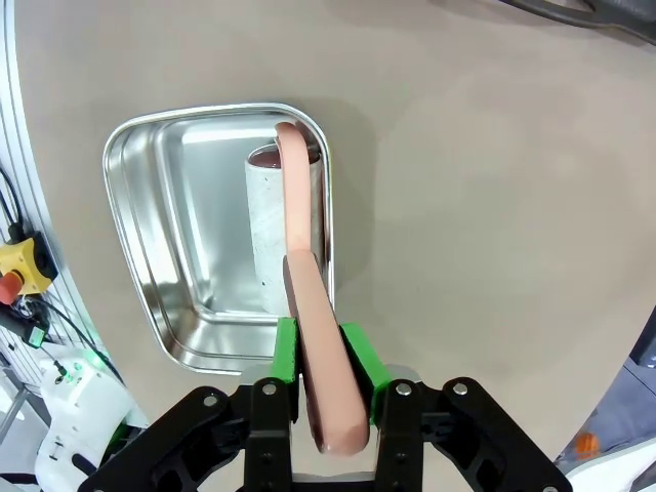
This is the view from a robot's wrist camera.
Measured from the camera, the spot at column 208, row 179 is 240 millimeters away.
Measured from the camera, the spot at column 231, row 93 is 211 millimeters away.
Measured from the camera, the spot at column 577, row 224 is 246 millimeters away.
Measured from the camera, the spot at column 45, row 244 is 445 millimeters away.
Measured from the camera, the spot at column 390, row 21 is 186 millimeters away.
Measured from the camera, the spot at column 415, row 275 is 274 millimeters away.
